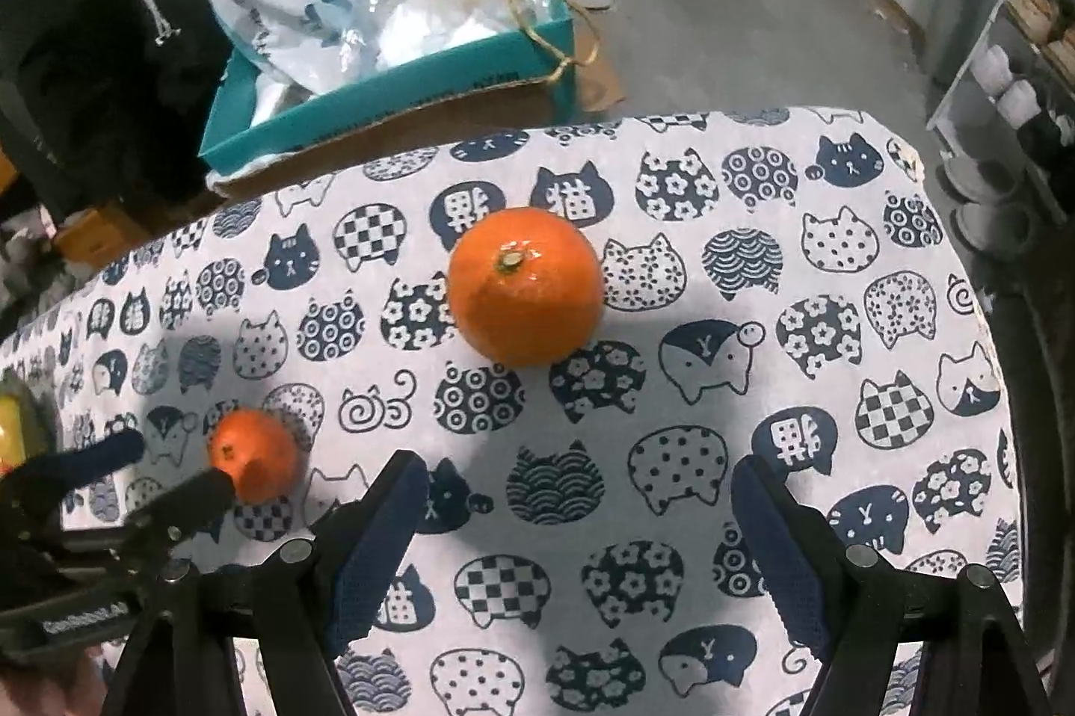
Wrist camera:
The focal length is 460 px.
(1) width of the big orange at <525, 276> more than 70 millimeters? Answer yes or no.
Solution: No.
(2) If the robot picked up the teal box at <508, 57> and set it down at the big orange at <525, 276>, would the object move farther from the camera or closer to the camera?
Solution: Closer.
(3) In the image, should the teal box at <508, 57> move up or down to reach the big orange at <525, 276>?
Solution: Down.
